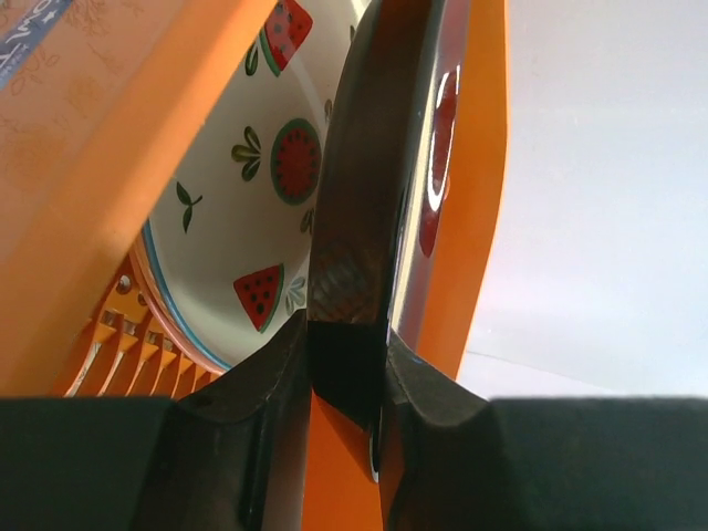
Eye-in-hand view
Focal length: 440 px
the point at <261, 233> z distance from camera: 0.202 m
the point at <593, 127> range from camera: 0.355 m
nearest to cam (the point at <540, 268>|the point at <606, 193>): The point at <606, 193>
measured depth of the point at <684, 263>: 0.481 m
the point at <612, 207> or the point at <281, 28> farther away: The point at <612, 207>
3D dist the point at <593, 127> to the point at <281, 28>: 0.289 m
